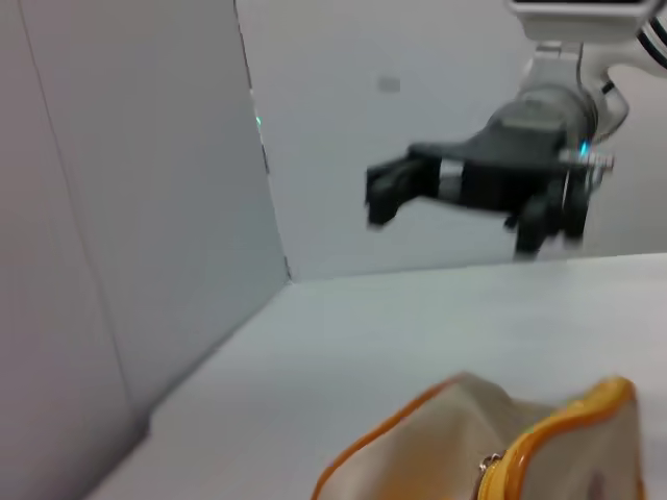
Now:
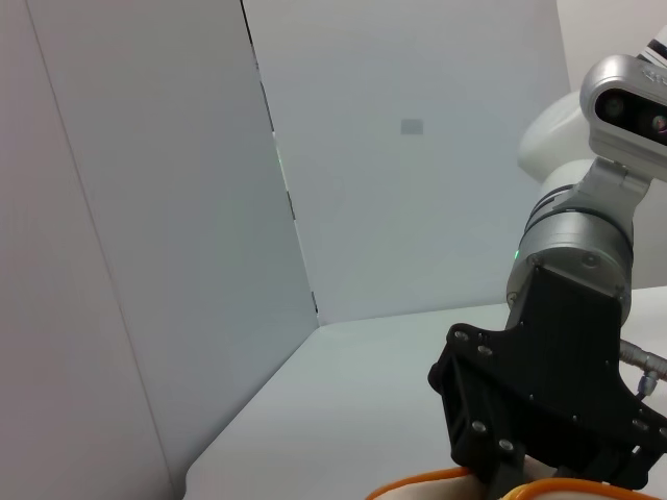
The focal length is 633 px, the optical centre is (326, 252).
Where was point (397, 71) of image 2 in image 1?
[377, 30]
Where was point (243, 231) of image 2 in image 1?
[216, 184]
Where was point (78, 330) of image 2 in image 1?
[44, 270]
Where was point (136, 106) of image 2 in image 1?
[109, 49]
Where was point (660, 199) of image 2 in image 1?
[626, 170]
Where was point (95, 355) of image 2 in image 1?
[61, 296]
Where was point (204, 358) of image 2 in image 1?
[172, 307]
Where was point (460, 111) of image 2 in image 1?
[437, 74]
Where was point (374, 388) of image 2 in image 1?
[339, 342]
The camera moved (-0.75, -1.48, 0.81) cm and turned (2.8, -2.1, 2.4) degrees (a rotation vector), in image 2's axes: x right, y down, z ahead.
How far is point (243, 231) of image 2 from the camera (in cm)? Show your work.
Match in image 1: (216, 184)
Lens distortion: small
Without the rotation = (216, 184) rotated by (-2.8, 2.1, -2.4) degrees = (238, 220)
Shift in y = 220 - 231 = -11 px
Pixels from centre = 220 - 252 = -32 px
Depth = (focal length × move down - pixels from centre × move ahead) / shift = (633 × (-1.48) - (-32) × 0.81) / (-11) = (-936.84 - (-25.92)) / (-11) = -910.92 / (-11) = 82.8 cm
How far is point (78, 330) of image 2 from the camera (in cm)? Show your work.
Match in image 1: (44, 270)
Lens distortion: small
Without the rotation = (44, 270) rotated by (-2.8, 2.1, -2.4) degrees = (72, 312)
Shift in y = 312 - 330 = -18 px
Pixels from centre = 312 - 252 = 60 px
Depth = (focal length × move down - pixels from centre × move ahead) / shift = (633 × (-1.48) - 60 × 0.81) / (-18) = (-936.84 - 48.6) / (-18) = -985.44 / (-18) = 54.7 cm
